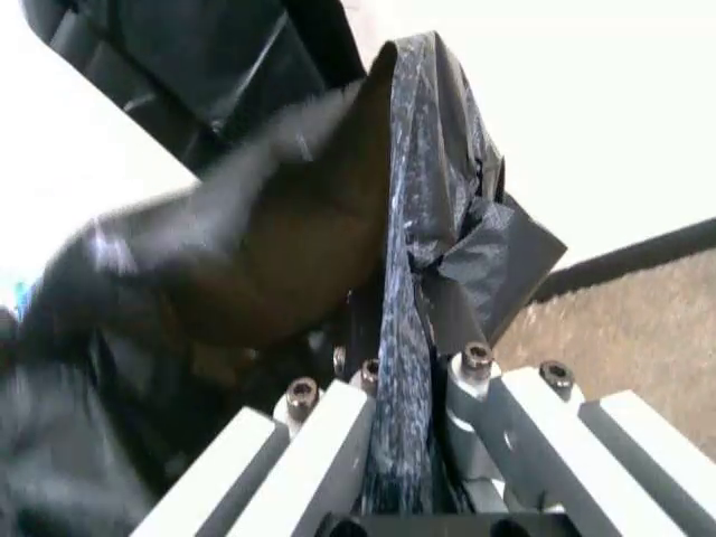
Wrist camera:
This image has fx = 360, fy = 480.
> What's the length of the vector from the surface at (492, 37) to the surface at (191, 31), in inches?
11.7
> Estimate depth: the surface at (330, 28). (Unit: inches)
11.5
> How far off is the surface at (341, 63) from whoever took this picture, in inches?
12.2
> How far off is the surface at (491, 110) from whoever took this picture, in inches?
17.1
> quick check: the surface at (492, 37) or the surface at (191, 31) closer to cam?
surface at (191, 31)
